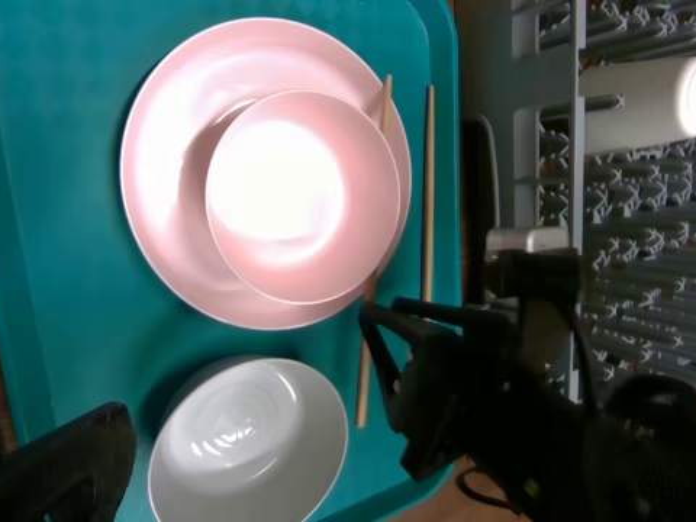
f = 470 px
Prompt: How much approach distance remains between the fingertips and the pink plate near <251, 58>, in centimeters?
Response: 23.3 centimetres.

Prompt: How much approach distance remains between the fingertips and the teal tray near <48, 60>, in centimeters?
Response: 18.7 centimetres.

Prompt: How much approach distance remains between the fingertips and the pink bowl near <303, 203>, in centimeters?
Response: 22.6 centimetres.

Prompt: Gripper-frame vertical error to the teal tray near <48, 60>, in centimeters?
Response: 6.0 centimetres up.

Prompt: To center the gripper on the pink plate near <251, 58>, go left or right?
Response: Left.

